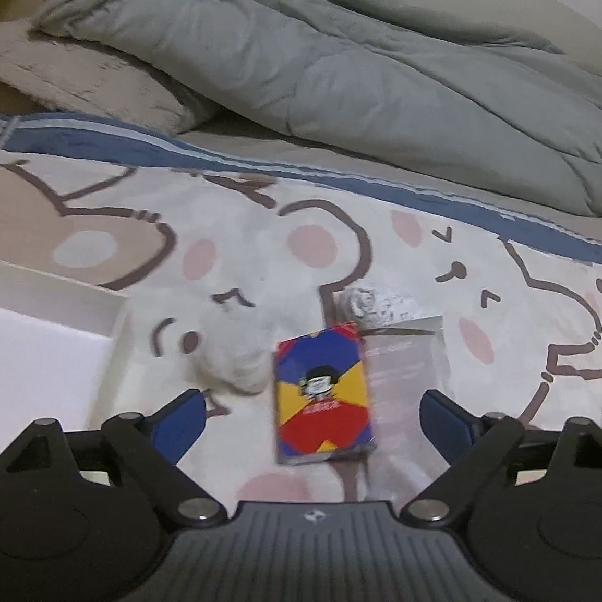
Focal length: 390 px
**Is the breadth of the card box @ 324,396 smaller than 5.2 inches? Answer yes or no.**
Yes

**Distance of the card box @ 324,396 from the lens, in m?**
0.249 meters, roughly.

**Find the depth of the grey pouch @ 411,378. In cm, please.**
Maybe 25.8 centimeters.

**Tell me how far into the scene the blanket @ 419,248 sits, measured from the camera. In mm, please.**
Its depth is about 380 millimeters.

